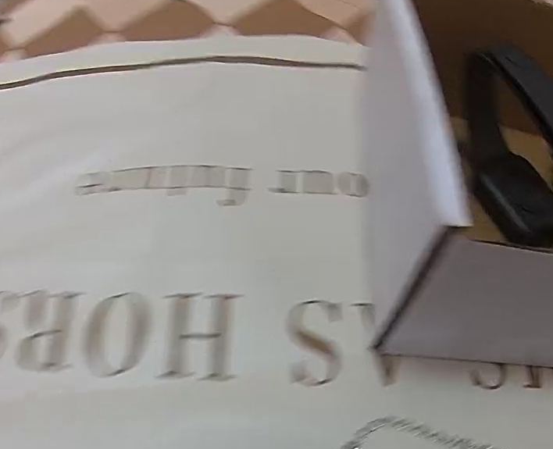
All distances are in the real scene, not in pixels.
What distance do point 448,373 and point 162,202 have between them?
11.9 centimetres

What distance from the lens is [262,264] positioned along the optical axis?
165 millimetres

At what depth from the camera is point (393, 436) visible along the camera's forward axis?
0.134 m

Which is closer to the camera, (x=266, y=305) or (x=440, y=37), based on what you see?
(x=266, y=305)

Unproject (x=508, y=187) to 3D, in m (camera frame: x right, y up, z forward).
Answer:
(0.090, 0.019, 0.173)

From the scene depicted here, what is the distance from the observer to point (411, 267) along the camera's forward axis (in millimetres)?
109

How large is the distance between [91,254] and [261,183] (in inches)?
2.70

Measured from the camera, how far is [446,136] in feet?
0.337

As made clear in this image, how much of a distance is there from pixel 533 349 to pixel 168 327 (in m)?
0.119

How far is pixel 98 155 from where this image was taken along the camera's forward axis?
0.193 meters

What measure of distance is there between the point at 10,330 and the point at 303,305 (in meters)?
0.104

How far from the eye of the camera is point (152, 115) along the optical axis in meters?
0.206

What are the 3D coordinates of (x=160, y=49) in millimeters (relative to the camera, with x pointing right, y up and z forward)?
(-56, 94, 234)

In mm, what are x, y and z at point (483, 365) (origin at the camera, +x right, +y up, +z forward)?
(71, -44, 147)

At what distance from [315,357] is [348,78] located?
0.138 metres

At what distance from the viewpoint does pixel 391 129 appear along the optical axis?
14.1 centimetres

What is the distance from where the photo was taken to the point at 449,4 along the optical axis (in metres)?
0.165

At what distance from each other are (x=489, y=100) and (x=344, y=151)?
6.3 cm

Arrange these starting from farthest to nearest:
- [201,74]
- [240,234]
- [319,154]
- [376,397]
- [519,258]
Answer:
[201,74] > [319,154] > [240,234] > [376,397] > [519,258]

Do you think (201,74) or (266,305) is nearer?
(266,305)

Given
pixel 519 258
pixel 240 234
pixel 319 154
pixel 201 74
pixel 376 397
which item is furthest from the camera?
pixel 201 74

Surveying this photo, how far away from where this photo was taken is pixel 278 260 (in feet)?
0.545

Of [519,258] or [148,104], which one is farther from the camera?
[148,104]
